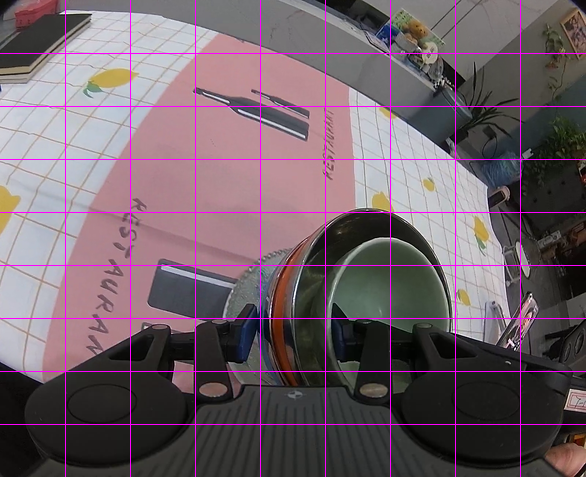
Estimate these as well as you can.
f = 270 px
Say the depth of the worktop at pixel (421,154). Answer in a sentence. The worktop at pixel (421,154) appears at a camera distance of 53.8 cm.
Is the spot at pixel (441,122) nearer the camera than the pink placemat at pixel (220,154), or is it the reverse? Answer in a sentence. Of the spot at pixel (441,122) and the pink placemat at pixel (220,154), nearest the camera position is the pink placemat at pixel (220,154).
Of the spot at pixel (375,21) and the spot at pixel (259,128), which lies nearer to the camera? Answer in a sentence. Looking at the spot at pixel (375,21) and the spot at pixel (259,128), what sits nearer the lens is the spot at pixel (259,128).
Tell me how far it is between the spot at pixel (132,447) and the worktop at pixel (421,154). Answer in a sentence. The Euclidean distance from the spot at pixel (132,447) to the worktop at pixel (421,154) measures 64.0 cm.
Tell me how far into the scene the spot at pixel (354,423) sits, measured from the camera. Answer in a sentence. The scene depth at the spot at pixel (354,423) is 4.8 cm.
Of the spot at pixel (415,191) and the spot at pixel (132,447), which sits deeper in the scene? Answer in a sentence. Between the spot at pixel (415,191) and the spot at pixel (132,447), the object deeper in the scene is the spot at pixel (415,191).
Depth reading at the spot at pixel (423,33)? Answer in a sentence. Along the camera's viewing axis, the spot at pixel (423,33) is 113.3 cm out.
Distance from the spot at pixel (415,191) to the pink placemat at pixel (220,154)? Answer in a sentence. A string stretched from the pink placemat at pixel (220,154) to the spot at pixel (415,191) would measure 34.3 cm.
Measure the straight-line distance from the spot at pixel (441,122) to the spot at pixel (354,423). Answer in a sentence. As the crow flies, the spot at pixel (441,122) to the spot at pixel (354,423) is 169.9 cm.
